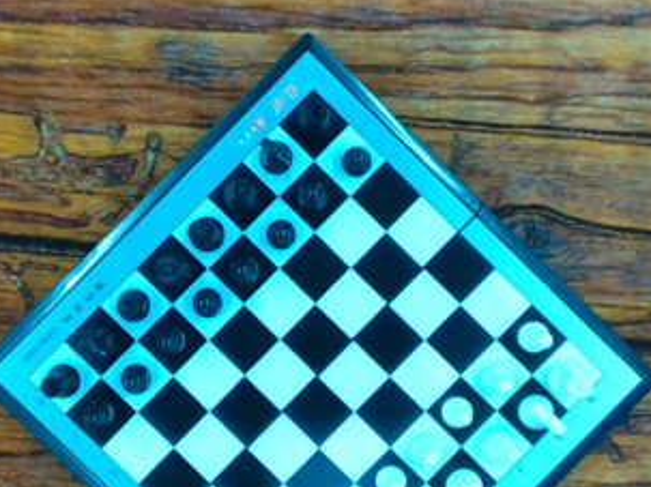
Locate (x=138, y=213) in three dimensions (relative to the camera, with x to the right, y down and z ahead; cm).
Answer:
(-8.4, -1.3, 43.2)

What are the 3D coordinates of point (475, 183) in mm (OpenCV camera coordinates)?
(69, -28, 449)

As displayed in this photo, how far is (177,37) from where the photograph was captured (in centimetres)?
44.5

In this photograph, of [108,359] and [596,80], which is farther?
[596,80]

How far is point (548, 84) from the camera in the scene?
0.452 m

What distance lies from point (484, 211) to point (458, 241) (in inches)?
0.69

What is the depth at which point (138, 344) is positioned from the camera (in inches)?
16.77

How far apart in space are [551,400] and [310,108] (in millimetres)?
167

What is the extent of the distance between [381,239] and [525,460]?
0.386ft

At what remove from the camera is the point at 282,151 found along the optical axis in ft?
1.365

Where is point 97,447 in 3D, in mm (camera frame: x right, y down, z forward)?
(-101, 90, 425)

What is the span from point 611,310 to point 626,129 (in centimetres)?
8.3

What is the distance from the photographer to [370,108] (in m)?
0.433

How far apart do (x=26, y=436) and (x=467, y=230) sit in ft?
0.725

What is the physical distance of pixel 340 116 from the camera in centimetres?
43.1

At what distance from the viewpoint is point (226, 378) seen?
16.83 inches

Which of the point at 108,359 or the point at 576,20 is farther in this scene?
the point at 576,20

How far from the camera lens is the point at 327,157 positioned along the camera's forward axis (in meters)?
0.431

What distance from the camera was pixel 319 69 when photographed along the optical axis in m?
0.433

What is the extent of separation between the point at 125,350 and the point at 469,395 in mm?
154
